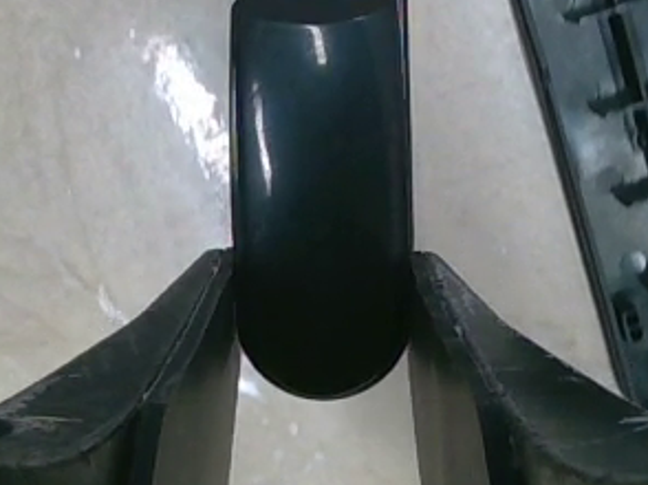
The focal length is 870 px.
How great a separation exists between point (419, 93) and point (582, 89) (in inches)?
1.37

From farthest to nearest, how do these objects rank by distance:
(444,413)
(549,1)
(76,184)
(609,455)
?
(76,184), (549,1), (444,413), (609,455)

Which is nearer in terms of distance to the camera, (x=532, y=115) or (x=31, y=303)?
(x=532, y=115)

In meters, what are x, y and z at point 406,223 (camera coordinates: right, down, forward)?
(0.013, -0.003, 0.137)

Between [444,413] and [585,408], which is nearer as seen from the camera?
[585,408]

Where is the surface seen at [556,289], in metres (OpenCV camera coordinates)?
(0.054, 0.011, 0.201)

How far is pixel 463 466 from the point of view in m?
0.10

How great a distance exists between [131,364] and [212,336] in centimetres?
2.3

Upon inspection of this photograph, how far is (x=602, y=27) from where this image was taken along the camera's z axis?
0.18 metres

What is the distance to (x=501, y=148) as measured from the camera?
7.47 inches

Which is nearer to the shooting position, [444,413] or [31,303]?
[444,413]

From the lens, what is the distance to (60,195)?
19.7 centimetres

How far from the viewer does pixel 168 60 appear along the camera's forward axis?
0.608ft

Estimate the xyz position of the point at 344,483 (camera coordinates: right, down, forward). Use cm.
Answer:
(0.5, 6.0, 22.2)

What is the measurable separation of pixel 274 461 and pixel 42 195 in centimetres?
8.6

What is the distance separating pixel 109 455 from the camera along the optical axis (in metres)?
0.07

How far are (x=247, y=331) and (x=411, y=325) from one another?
2.6 cm

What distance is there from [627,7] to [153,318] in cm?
12.1

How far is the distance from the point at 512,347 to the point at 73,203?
0.13 metres

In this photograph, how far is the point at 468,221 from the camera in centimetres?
19.6

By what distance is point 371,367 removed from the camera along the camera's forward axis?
14.2cm

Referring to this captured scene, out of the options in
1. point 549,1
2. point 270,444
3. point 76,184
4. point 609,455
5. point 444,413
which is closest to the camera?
point 609,455

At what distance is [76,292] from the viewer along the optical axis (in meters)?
0.21
